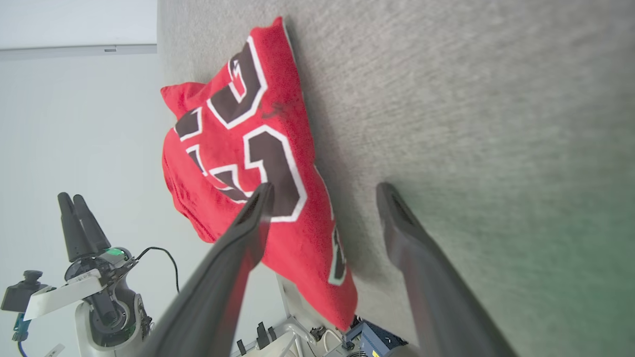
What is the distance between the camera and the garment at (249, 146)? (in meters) Its depth is about 0.13 meters.
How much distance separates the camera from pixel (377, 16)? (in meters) 0.09 meters.
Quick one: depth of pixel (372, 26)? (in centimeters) Depth: 9 centimeters.
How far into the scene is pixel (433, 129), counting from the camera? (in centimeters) 9 centimeters.
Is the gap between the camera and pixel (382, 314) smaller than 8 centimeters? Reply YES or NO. NO
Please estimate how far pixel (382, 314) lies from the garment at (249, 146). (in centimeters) It's about 12 centimeters.
